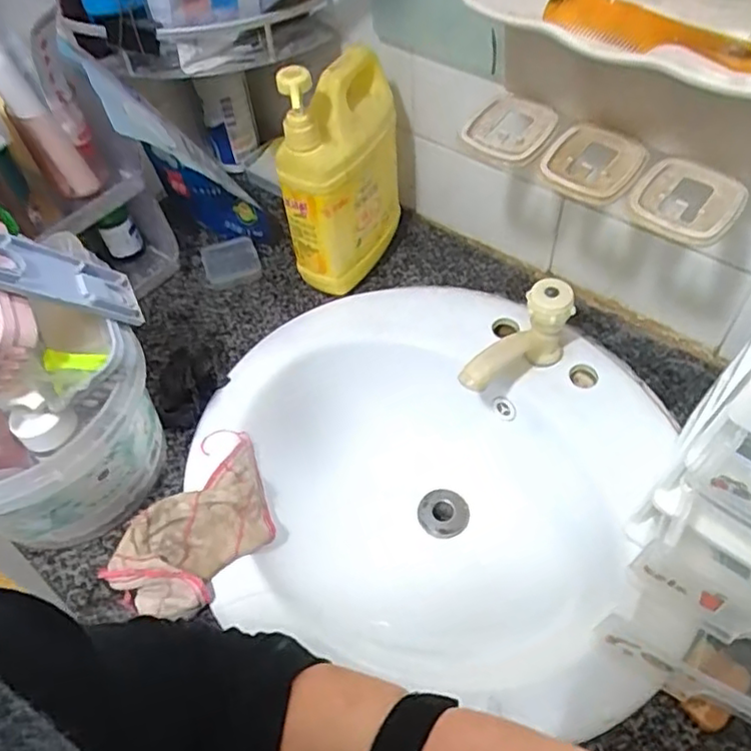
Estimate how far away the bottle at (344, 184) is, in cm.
68.0
